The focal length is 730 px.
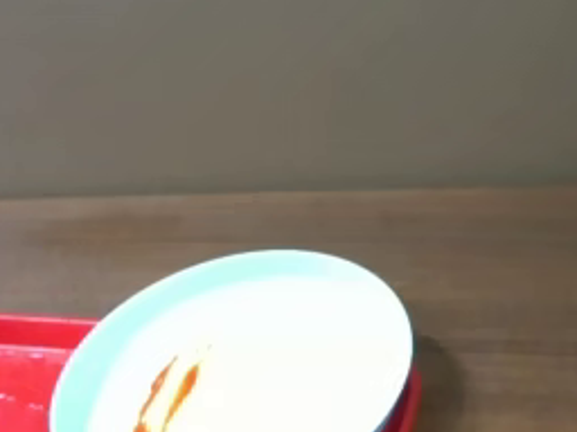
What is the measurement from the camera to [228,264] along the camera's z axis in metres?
0.451

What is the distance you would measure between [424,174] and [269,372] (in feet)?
0.920

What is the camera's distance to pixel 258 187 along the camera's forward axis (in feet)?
2.179

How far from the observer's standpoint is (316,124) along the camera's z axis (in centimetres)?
62.3

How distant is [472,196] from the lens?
1.951 feet

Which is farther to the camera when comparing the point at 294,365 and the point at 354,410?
the point at 294,365

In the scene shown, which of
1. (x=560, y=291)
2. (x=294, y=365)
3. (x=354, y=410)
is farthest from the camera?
(x=560, y=291)

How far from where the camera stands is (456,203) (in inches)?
23.04

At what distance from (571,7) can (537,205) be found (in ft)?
0.507

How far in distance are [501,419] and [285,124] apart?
1.138 feet

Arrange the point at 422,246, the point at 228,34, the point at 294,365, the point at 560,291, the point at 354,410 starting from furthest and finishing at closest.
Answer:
1. the point at 228,34
2. the point at 422,246
3. the point at 560,291
4. the point at 294,365
5. the point at 354,410

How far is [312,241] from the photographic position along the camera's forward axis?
0.558 meters

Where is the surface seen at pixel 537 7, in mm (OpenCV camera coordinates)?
(190, -159, 536)

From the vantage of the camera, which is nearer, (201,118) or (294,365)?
(294,365)

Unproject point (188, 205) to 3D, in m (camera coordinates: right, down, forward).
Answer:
(-0.084, -0.009, 0.656)

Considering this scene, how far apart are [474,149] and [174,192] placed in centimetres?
27.3

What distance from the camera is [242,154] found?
65.3 centimetres

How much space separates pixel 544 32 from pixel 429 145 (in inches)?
5.14

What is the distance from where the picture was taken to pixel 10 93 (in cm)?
68.2

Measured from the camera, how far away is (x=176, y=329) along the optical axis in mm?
435

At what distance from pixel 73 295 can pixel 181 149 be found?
0.180m

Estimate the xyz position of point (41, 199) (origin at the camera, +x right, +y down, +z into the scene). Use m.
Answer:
(-0.225, -0.016, 0.719)

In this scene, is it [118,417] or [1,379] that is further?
[1,379]
